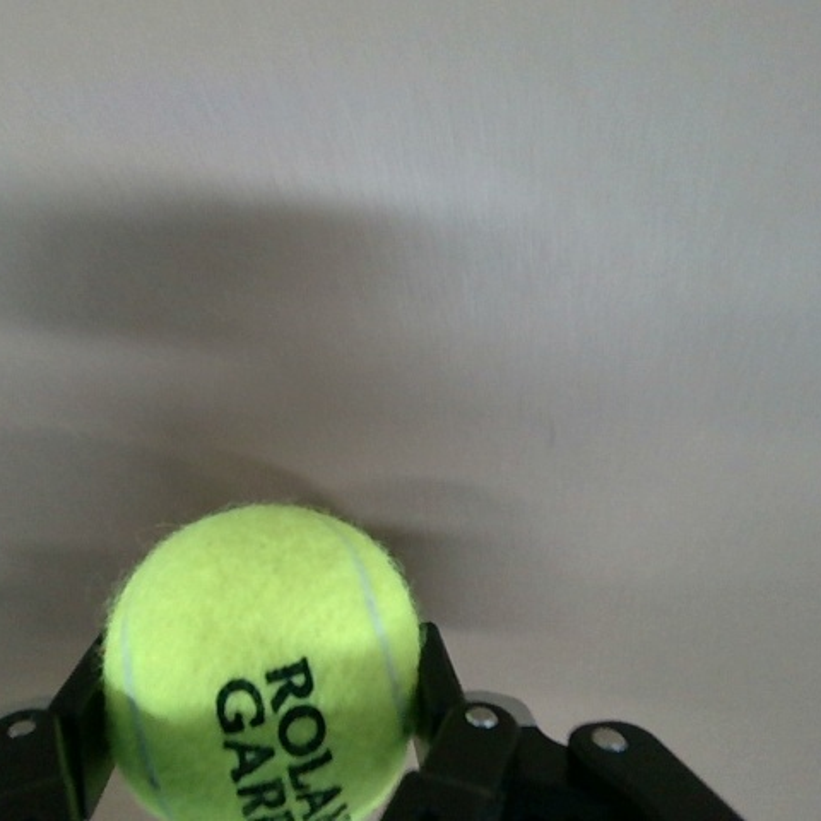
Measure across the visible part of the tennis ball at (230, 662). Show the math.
True span ~ 6.1 cm
Edge pixels: (103, 662), (416, 662)
Span in the image = 416 - 103 = 313 px
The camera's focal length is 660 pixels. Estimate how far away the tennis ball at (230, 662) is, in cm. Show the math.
Distance = focal length * true span / span in the image = 660 * 6.1 / 313 = 12.9 cm
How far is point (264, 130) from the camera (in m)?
0.157
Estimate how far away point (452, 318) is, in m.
0.167
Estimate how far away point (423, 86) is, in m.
0.154
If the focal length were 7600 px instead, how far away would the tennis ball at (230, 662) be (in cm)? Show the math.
Distance = focal length * true span / span in the image = 7600 * 6.1 / 313 = 148.1 cm
